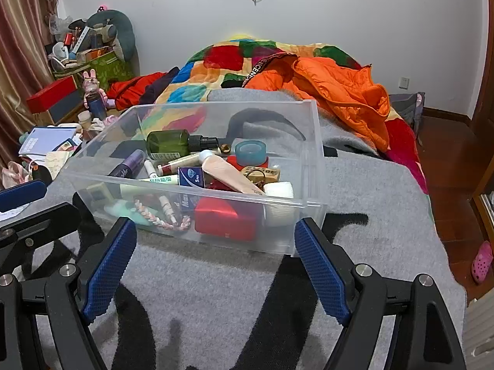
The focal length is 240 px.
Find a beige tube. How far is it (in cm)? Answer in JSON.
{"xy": [213, 165], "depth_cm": 26.6}
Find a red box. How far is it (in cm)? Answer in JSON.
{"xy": [57, 90], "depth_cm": 106.5}
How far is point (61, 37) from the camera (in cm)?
163.0
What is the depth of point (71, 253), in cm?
21.4
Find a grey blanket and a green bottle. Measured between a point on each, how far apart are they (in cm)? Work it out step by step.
Grey blanket: at (202, 324), depth: about 14.8 cm
Green bottle: at (170, 144), depth: about 31.0 cm
Offset in the image plane: about 15.1 cm
Depth offset = 31.0 - 14.8 = 16.2 cm
Distance = sqrt(offset in the image plane^2 + depth offset^2) = sqrt(15.1^2 + 16.2^2) = 22.1 cm
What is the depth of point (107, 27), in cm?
158.2
